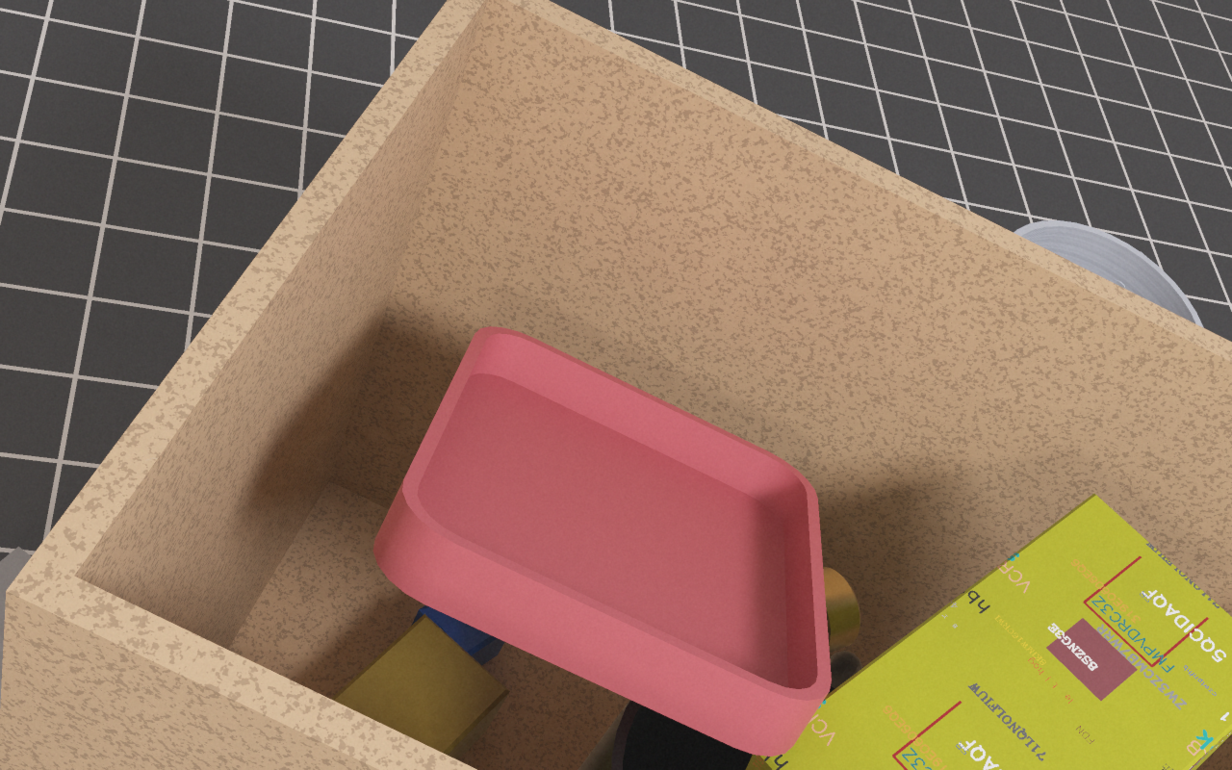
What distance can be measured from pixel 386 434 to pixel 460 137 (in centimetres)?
13.2

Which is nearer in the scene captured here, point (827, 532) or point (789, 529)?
point (789, 529)

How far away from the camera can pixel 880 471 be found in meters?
0.443

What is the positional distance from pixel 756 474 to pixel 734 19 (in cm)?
42.5

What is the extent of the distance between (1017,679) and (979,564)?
11.9 centimetres

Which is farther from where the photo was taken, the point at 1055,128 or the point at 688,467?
the point at 1055,128

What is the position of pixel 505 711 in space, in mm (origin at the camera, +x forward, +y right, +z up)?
(501, -36, -106)

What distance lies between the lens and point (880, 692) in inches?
13.14

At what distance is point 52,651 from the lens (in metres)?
0.251

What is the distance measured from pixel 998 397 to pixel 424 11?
390mm

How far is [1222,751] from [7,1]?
529mm

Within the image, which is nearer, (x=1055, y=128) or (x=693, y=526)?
(x=693, y=526)

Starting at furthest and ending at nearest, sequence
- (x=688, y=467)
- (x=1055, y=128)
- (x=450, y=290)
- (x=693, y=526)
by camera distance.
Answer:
(x=1055, y=128) > (x=450, y=290) > (x=688, y=467) > (x=693, y=526)

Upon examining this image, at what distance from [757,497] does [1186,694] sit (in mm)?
118

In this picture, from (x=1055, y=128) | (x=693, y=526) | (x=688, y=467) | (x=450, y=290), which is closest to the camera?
(x=693, y=526)

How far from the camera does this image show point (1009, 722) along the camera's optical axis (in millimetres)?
333

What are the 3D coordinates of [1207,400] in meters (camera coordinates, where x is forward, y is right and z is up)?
(0.389, 0.149, -0.004)

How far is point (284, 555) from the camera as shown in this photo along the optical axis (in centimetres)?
50.9

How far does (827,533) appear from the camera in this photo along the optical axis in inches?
18.48

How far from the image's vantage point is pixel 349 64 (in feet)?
2.184

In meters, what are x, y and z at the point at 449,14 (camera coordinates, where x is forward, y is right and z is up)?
(0.361, -0.039, 0.087)

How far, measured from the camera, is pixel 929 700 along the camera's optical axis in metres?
0.334

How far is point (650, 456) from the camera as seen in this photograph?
40.2cm
